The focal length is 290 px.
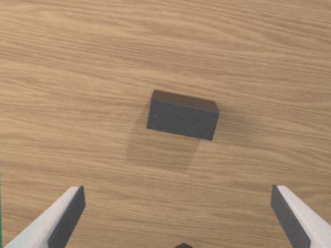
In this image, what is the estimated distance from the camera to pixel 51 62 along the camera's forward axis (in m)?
0.426

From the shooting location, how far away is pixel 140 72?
1.399 feet

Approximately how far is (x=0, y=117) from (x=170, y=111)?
27.1cm

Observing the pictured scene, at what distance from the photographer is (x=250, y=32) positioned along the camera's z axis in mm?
402

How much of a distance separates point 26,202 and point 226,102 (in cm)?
37.7

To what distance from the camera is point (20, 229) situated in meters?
0.530

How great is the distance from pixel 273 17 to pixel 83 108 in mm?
304

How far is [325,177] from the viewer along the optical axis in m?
0.474

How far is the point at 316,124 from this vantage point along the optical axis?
0.444 metres

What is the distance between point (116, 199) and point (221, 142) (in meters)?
0.203

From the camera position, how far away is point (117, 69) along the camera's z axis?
426 millimetres

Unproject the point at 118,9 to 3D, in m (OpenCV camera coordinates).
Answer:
(-0.064, -0.157, 0.398)

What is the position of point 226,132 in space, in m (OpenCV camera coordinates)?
(0.095, 0.013, 0.453)

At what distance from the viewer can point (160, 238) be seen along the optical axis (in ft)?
1.727

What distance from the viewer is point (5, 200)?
0.510 meters

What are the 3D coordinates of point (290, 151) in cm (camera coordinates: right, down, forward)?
(19.7, 4.4, 46.1)
